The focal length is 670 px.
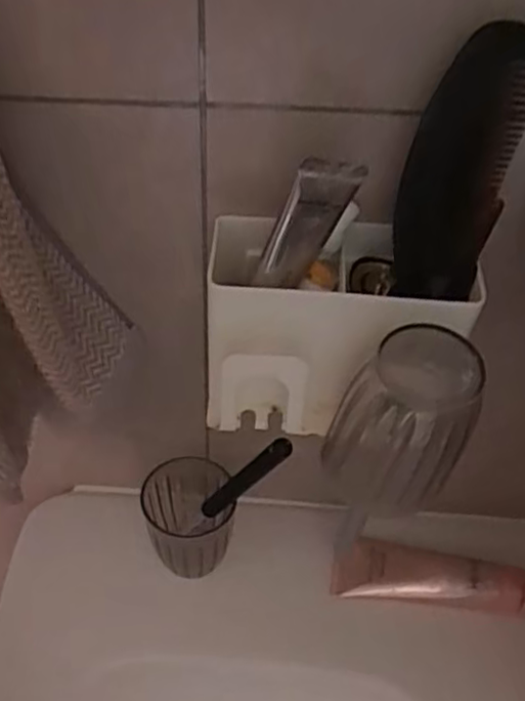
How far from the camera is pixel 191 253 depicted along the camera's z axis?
43.4 centimetres

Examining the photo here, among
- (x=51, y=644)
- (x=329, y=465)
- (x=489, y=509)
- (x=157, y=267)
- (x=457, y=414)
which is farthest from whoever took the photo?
(x=489, y=509)

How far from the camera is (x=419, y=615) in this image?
53.3cm

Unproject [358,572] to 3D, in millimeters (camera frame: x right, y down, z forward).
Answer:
(81, 186, 552)

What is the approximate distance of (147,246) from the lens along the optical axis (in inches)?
17.03

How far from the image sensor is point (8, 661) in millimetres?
488

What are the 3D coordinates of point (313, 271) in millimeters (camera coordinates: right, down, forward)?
(27, -42, 391)

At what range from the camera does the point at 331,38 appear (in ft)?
1.19

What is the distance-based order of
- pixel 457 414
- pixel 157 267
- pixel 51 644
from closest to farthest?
1. pixel 457 414
2. pixel 157 267
3. pixel 51 644

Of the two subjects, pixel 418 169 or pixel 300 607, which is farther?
pixel 300 607

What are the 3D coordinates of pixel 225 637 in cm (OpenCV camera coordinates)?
(-2.9, 23.4, 52.1)

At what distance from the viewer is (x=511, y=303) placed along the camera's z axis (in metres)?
0.41

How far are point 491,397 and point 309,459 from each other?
0.522 feet

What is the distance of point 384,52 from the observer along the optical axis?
0.38 meters

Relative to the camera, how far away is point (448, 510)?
602mm

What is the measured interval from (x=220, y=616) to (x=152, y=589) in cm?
6.1

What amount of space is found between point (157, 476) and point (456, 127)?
1.054ft

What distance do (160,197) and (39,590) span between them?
32.6 cm

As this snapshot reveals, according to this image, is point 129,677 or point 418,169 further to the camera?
point 129,677

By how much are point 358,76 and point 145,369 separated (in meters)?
0.23

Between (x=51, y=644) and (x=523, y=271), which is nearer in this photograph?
(x=523, y=271)

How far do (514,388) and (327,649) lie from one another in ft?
0.80

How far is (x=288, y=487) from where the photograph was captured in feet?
1.99
